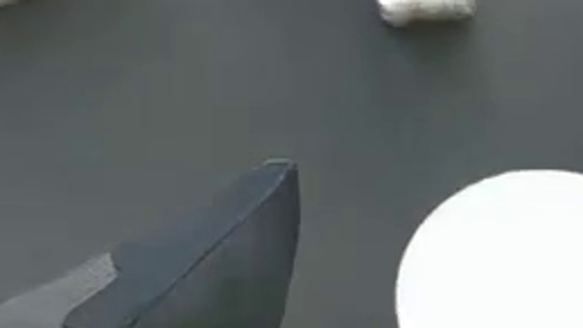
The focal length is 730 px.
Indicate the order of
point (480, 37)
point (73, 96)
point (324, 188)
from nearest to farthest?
point (324, 188)
point (480, 37)
point (73, 96)

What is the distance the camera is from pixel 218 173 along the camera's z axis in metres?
0.28

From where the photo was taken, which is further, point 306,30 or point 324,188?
point 306,30

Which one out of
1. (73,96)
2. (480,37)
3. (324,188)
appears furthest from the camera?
(73,96)

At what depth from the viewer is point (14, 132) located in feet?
1.02

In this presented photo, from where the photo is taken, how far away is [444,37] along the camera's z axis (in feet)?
0.99

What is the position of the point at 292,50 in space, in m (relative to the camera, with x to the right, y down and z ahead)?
(0.001, -0.048, 0.314)

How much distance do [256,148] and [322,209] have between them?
40mm

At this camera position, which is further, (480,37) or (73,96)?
(73,96)

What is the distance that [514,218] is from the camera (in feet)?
0.37

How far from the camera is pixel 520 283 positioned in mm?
106

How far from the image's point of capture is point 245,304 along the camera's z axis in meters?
0.09

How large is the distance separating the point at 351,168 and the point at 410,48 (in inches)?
2.68

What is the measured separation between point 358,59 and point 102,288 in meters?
0.24

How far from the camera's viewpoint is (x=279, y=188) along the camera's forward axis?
3.87 inches

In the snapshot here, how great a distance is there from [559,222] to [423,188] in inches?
5.64

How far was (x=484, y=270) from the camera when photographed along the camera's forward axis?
0.357 ft

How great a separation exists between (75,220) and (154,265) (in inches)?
8.05

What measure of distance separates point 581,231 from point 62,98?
0.834 feet

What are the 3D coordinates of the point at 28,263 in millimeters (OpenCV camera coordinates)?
(-84, 31, 266)

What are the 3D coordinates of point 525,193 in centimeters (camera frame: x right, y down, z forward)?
(3.7, 0.5, 11.4)

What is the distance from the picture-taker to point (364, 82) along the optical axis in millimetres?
293
